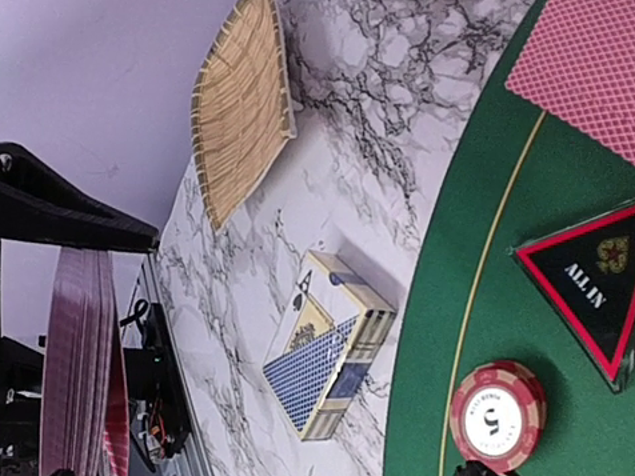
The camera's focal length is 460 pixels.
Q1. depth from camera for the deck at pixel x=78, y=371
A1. approximately 0.089 m

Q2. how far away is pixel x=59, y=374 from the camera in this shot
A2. approximately 0.089 m

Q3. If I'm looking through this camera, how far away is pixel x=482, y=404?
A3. approximately 0.160 m

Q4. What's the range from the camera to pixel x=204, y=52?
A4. approximately 0.525 m

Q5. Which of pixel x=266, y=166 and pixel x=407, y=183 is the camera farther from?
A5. pixel x=266, y=166

